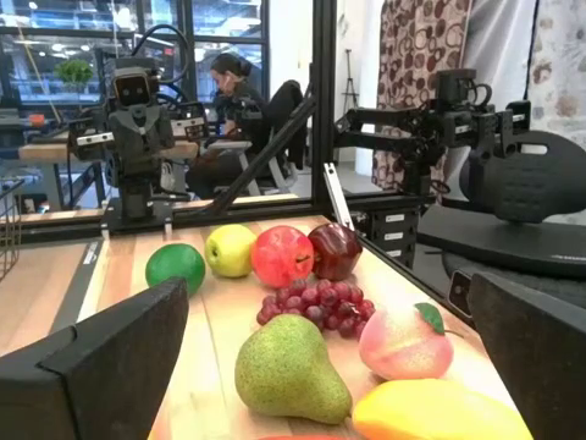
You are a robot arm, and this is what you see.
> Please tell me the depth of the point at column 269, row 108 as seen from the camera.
~230.5cm
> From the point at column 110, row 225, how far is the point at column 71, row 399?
~72.2cm
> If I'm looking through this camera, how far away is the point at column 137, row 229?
~72.9cm
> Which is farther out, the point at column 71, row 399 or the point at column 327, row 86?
the point at column 327, row 86
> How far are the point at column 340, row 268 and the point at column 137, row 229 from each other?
~40.0cm
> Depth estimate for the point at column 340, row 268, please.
~54.7cm
